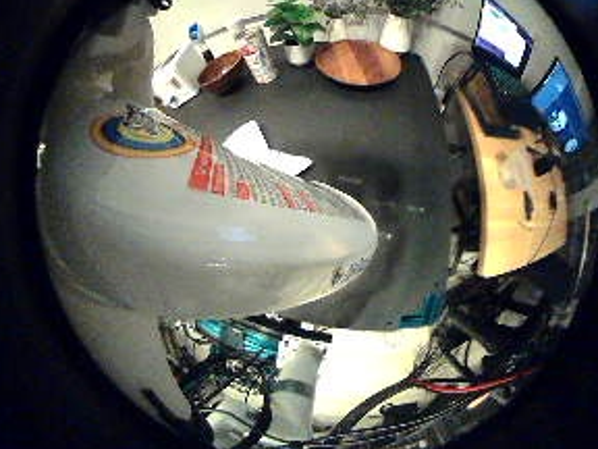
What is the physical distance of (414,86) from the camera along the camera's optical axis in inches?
10.09

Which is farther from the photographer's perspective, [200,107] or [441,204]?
[200,107]

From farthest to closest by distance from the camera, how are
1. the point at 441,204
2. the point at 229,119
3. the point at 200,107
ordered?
the point at 200,107, the point at 229,119, the point at 441,204

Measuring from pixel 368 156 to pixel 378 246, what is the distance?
0.194m

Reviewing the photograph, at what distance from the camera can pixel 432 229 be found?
0.265 meters

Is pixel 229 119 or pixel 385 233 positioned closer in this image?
pixel 385 233

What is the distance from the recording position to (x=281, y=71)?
353 mm

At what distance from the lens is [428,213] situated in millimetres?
266

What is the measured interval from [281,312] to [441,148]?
543mm

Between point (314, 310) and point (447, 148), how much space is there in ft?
1.631

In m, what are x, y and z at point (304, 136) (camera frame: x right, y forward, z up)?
(0.009, 0.331, 0.208)

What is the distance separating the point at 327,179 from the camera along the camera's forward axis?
31.7 cm

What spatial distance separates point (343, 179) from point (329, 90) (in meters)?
0.270

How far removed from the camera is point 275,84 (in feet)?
1.166

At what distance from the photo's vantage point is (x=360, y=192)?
302mm

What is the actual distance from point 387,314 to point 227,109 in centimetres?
70.9

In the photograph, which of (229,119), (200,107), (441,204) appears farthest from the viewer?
(200,107)

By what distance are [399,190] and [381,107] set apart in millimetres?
228

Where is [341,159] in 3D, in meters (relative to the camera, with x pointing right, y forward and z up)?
(0.093, 0.310, 0.141)

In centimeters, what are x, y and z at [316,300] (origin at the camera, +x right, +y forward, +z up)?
(3.3, 32.2, -16.2)

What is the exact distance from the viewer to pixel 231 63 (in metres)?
0.351

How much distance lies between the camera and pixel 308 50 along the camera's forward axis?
10.67 inches
